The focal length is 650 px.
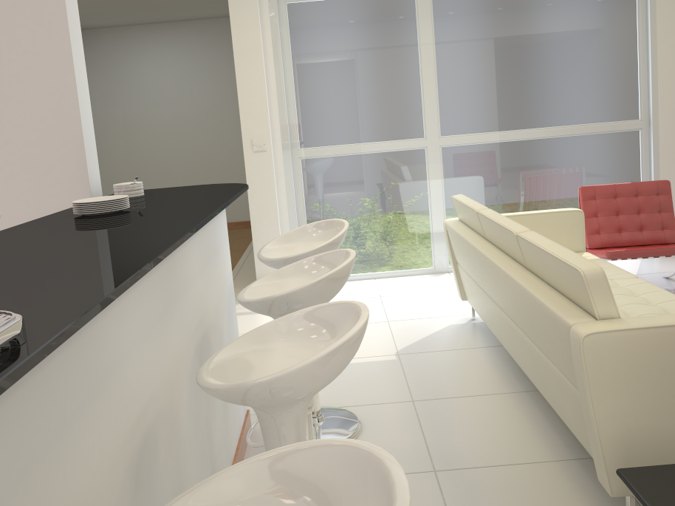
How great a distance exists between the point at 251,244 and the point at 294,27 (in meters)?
3.48

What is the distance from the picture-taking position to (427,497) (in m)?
2.63

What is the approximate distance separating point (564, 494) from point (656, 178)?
14.1 feet

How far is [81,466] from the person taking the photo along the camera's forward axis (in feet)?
4.16

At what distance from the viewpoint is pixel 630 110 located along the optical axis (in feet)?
19.5

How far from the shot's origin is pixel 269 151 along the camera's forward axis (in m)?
5.80

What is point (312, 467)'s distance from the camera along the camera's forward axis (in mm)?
1044

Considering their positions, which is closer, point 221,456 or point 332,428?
point 221,456

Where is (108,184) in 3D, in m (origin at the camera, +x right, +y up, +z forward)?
(-3.53, 1.06, 10.00)

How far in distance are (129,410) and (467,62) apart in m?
5.03

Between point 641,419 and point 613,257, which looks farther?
point 613,257

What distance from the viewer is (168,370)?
1926 millimetres

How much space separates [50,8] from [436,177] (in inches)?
151

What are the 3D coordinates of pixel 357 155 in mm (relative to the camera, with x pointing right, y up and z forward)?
(180, 898, 5973)

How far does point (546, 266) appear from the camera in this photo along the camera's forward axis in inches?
105

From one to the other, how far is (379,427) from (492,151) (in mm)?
3492

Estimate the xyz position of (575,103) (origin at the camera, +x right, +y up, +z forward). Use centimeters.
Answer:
(218, 136, 592)

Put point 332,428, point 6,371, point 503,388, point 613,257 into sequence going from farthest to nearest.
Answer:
point 613,257, point 503,388, point 332,428, point 6,371

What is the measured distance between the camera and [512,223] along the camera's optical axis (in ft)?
10.5

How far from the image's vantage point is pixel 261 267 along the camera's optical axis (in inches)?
236

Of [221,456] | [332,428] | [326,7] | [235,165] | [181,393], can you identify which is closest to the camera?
[181,393]

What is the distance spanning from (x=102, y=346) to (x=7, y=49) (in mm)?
2171

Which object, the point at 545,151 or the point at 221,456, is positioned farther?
the point at 545,151
